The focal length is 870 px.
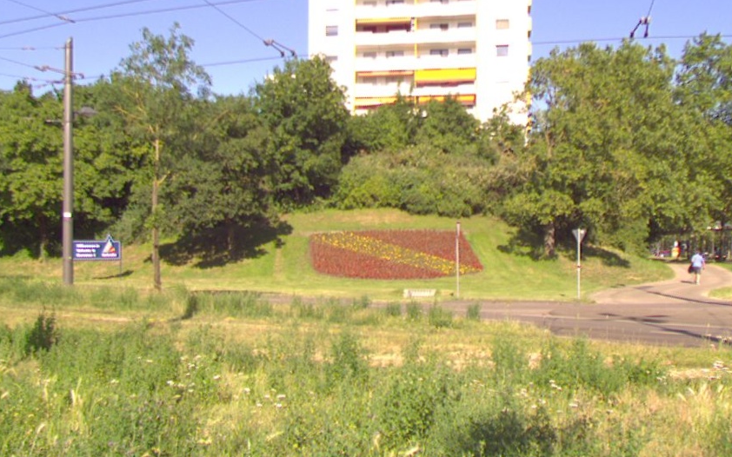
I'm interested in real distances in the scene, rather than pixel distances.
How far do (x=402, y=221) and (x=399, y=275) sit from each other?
1018 cm

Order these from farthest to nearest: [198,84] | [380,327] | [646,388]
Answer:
[198,84]
[380,327]
[646,388]

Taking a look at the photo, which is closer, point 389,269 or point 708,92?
point 389,269

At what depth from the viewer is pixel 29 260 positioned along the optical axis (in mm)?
58206

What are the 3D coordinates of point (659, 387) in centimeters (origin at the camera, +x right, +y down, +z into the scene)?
(320, 169, 949)

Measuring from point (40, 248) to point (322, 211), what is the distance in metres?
18.4

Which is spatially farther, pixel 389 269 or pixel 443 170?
pixel 443 170

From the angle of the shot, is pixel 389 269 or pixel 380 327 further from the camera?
pixel 389 269

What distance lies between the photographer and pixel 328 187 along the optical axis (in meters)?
54.0

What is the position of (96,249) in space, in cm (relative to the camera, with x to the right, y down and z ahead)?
(-1414, 110, 4549)

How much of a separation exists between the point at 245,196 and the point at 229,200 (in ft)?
2.68

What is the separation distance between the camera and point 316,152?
2121 inches

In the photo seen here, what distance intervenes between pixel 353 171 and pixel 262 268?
11.8m

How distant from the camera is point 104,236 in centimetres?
5501

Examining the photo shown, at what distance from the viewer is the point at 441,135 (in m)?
63.0

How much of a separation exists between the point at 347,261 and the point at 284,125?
424 inches

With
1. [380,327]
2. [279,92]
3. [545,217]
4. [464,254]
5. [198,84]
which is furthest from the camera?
[279,92]

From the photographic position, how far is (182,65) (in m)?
24.6

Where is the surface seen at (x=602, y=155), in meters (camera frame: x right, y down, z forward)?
(12.69, -3.80, 46.84)

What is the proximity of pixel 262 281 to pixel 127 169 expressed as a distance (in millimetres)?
18049

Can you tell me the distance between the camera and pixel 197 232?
1713 inches

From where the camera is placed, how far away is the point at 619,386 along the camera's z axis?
829 centimetres

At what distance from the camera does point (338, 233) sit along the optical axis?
2016 inches
